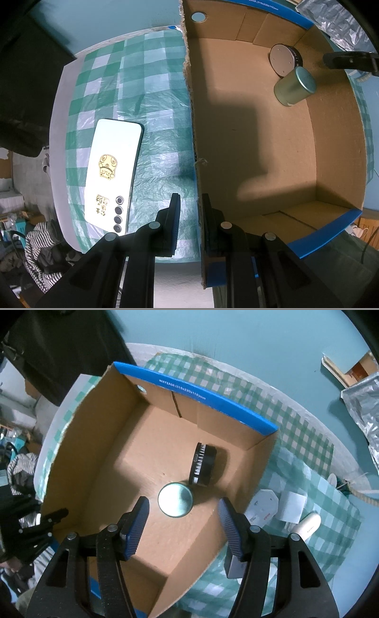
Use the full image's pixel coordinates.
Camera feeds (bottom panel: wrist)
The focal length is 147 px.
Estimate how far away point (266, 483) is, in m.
0.220
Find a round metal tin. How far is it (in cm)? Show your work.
Location: (175, 499)
Endpoints: (157, 499), (193, 499)
Size in pixels = 193 − 157 = 36 px
True size ≈ 4.3 cm
Depth = focal length × true size ÷ size in pixels = 147 × 4.3 ÷ 36 = 17.6 cm
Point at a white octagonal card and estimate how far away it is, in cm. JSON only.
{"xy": [262, 507], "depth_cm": 19.7}
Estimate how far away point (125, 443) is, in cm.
25.3
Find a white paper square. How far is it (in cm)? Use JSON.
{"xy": [292, 507], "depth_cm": 18.5}
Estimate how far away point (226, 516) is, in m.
0.096
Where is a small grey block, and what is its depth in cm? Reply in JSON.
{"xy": [233, 568], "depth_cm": 17.3}
